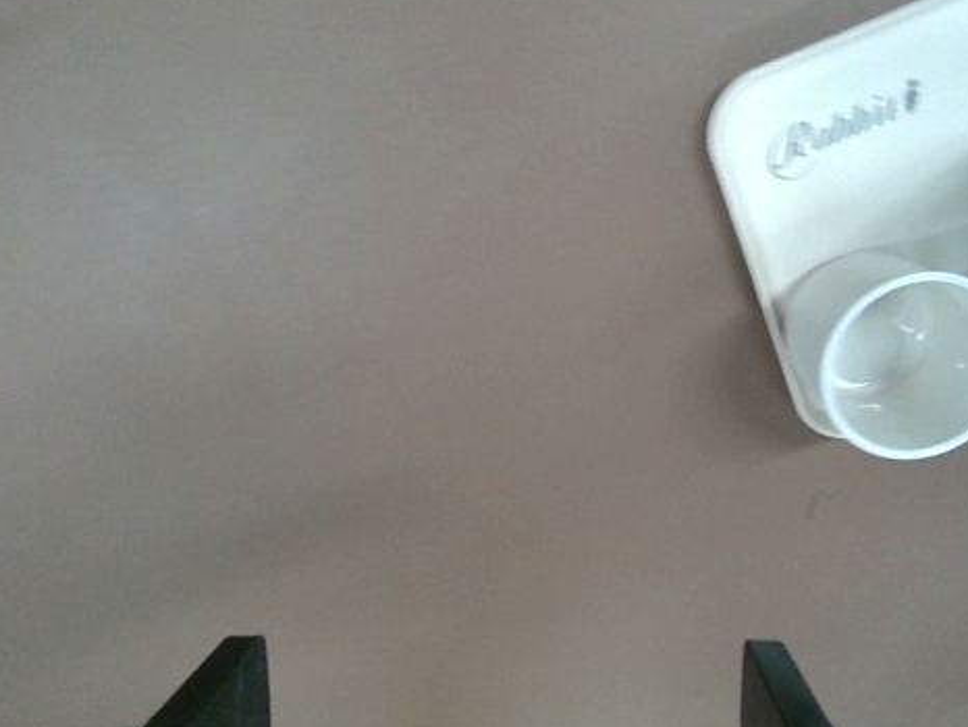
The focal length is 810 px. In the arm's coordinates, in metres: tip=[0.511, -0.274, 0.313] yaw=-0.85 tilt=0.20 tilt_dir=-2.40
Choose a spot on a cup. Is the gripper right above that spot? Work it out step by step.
Cup: at (917, 366)
Spot straight below the gripper: (534, 332)
Offset right in the image ≈ 0.225 m
Offset up in the image ≈ -0.024 m
Image right, in the arm's axes = (cos(yaw), sin(yaw)) = (cos(-0.85), sin(-0.85)) = (0.660, -0.751)
Image up, in the arm's axes = (-sin(yaw), cos(yaw)) = (0.751, 0.660)
Move = offset right × image right + offset up × image up = 0.225 × (0.660, -0.751) + (-0.024) × (0.751, 0.660) = (0.130, -0.185) m
Goal = tip + move = (0.511, -0.274) + (0.130, -0.185) = (0.641, -0.459) m
Length of the move = √(0.130² + (-0.185)²) = 0.226 m
Lined up (within 0.02 m)? 0.226 ≥ 0.02, so no
